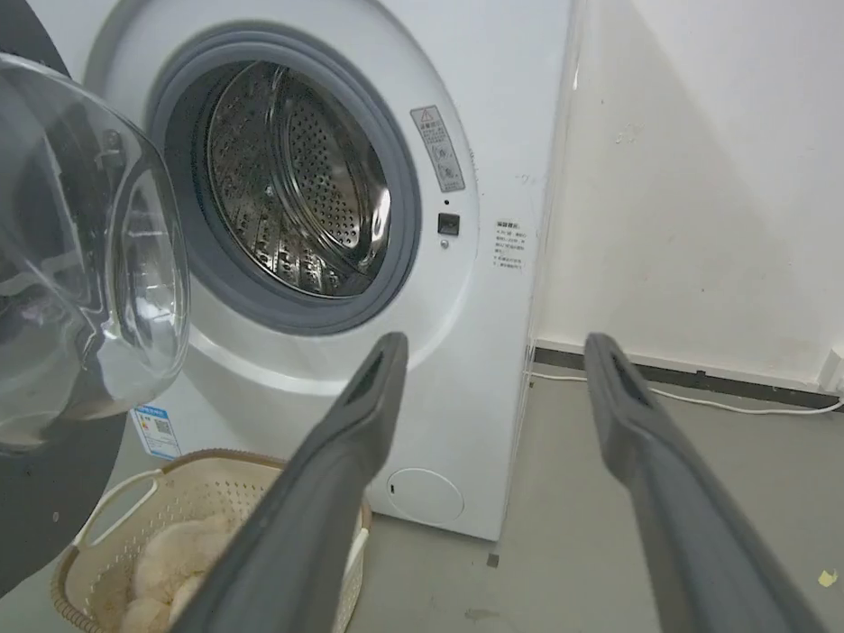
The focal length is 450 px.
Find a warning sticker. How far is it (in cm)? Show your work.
Pixel: (427, 118)
Opposite edges: (423, 107), (456, 190)
Apparent size = √((456 − 423)² + (190 − 107)²) = 89 px
Physical size ≈ 8.1 cm
Distance from the camera = focal length × physical size ÷ apparent size = 450 × 8.1 ÷ 89 = 41.0 cm
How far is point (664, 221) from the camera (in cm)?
91.9
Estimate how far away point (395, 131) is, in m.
0.434
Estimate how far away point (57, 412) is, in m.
0.300
